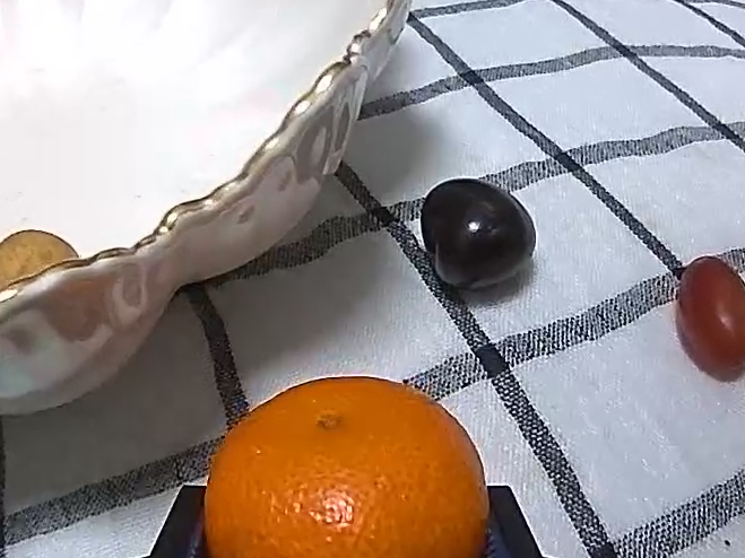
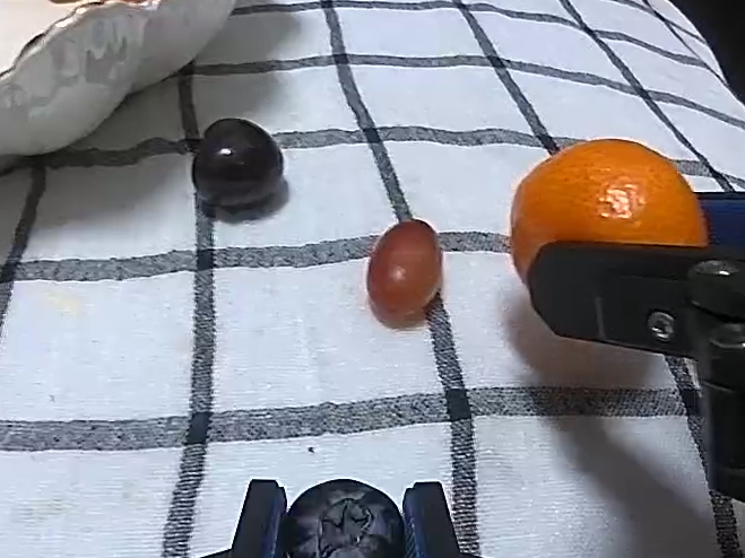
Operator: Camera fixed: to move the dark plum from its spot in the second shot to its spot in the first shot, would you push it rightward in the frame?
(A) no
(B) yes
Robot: B
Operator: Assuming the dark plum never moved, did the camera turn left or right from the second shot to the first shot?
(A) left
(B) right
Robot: A
